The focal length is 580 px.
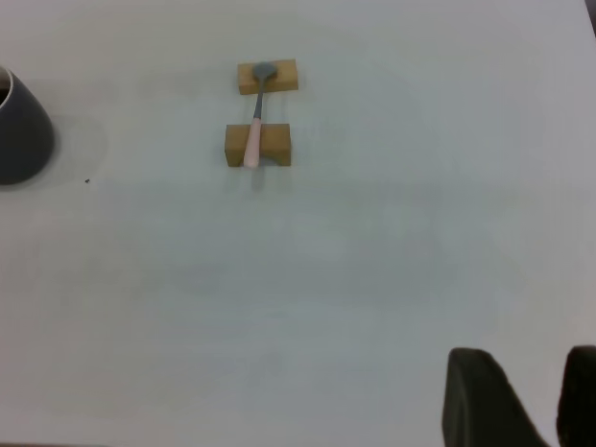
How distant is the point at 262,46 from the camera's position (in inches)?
24.36

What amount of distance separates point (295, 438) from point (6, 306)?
0.850 ft

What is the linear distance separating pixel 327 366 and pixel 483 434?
376 mm

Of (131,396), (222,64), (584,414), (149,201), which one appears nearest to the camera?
(584,414)

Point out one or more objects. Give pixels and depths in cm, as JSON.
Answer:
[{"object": "spoon", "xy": [253, 138], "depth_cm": 54.1}, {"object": "cup", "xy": [14, 132], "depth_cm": 49.7}]

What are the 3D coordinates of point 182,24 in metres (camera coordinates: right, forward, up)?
(-0.124, 0.634, 0.215)

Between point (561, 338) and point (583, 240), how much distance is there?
0.309ft

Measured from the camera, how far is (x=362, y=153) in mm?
553

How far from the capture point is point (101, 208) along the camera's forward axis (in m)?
0.525

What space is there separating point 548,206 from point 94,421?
418 millimetres

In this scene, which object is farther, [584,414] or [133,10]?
[133,10]

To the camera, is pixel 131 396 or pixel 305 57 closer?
pixel 131 396

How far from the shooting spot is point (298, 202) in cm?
52.8

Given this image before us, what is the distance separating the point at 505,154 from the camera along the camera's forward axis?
552mm

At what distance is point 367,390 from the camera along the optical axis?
44.8 centimetres

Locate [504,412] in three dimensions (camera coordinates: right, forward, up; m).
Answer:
(0.034, 0.096, -0.031)

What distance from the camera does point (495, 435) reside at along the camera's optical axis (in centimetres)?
9.0

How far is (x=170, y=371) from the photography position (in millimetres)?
456
